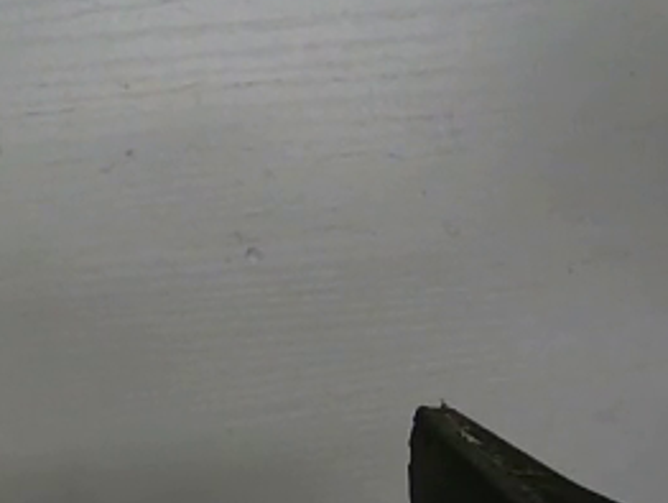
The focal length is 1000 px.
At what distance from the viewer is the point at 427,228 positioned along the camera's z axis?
10.99 inches

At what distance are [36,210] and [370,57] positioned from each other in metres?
0.097

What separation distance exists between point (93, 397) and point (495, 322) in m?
0.113

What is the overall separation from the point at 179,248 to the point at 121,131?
3.5cm

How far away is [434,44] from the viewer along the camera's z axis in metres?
0.274

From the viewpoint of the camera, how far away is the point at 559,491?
0.111m

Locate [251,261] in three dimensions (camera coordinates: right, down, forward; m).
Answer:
(-0.023, 0.003, 0.273)

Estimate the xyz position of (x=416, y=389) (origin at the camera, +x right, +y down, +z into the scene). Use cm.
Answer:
(2.2, 3.8, 28.4)

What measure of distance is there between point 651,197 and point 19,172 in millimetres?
170

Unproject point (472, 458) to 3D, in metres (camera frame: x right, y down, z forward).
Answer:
(0.016, 0.025, 0.123)

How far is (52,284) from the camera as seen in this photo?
26.5cm

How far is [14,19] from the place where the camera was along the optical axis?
0.841 ft

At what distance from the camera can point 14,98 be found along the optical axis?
0.258 meters

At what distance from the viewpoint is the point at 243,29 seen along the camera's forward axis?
266 mm

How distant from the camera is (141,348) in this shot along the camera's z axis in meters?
0.271

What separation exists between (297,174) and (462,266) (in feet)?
0.170

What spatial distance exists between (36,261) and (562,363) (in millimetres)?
147

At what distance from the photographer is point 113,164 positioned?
0.264 m
